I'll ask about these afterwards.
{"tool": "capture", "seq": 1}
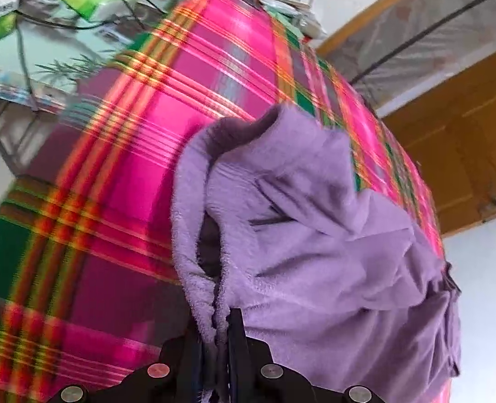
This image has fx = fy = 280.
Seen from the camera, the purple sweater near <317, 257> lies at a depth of 19 centimetres.
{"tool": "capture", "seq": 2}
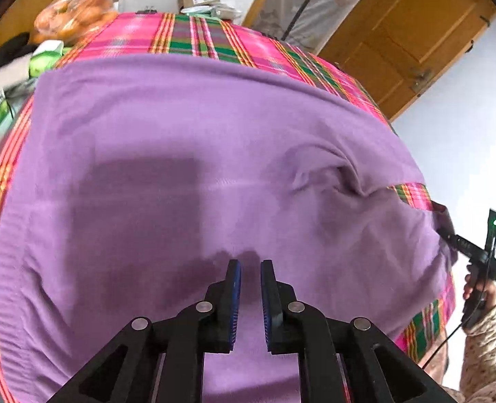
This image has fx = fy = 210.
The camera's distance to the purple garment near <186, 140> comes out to 15 centimetres.
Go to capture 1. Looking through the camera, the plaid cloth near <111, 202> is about 14 centimetres away.
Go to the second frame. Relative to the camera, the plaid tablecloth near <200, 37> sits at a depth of 29 centimetres.
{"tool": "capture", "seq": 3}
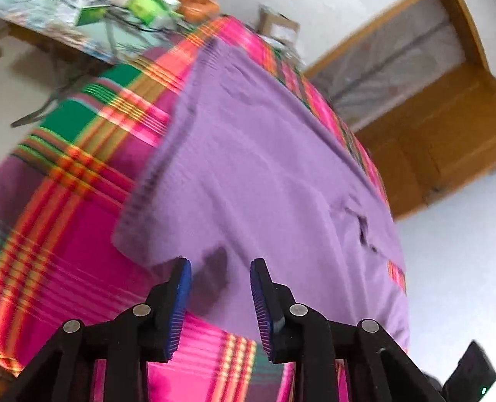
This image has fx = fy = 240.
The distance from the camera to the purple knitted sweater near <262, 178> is 21 centimetres.
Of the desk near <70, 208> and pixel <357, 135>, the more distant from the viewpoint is pixel <357, 135>.
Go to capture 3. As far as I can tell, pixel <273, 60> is 49 centimetres from the camera.
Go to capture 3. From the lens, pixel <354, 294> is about 26 centimetres away.
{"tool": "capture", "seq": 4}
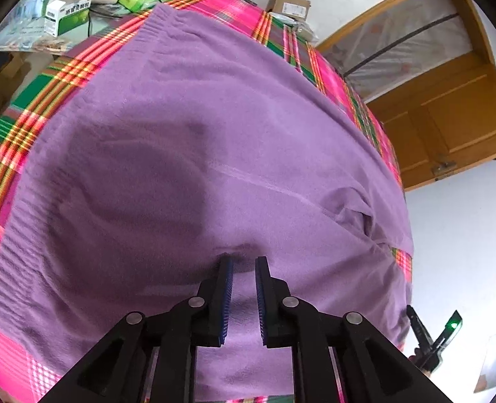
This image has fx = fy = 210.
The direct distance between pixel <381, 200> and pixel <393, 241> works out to 8 centimetres.
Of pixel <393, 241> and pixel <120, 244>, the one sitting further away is pixel <393, 241>.
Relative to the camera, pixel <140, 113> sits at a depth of 10 centimetres.
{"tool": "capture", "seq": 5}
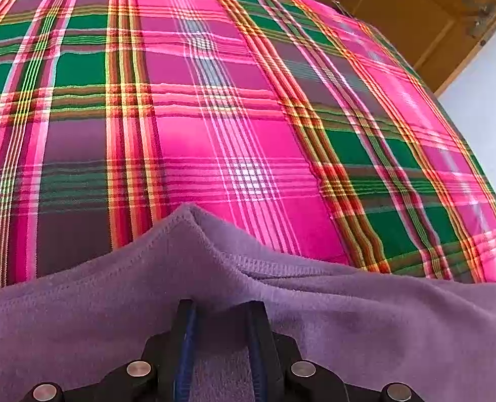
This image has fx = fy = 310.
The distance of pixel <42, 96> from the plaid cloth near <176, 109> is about 9 centimetres.
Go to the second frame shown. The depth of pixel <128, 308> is 9 centimetres.
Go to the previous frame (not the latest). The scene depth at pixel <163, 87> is 12 centimetres.
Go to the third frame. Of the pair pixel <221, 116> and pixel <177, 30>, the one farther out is pixel <177, 30>.
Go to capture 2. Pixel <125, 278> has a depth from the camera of 10 centimetres.
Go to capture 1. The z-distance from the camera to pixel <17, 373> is 7 centimetres.
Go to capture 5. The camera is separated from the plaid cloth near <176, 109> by 19 centimetres.
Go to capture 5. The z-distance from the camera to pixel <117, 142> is 16 centimetres.
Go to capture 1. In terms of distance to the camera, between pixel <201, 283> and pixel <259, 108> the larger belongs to pixel <259, 108>.
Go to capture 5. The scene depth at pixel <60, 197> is 13 centimetres.
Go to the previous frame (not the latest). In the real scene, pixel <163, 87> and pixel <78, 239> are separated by 11 centimetres, point to point.
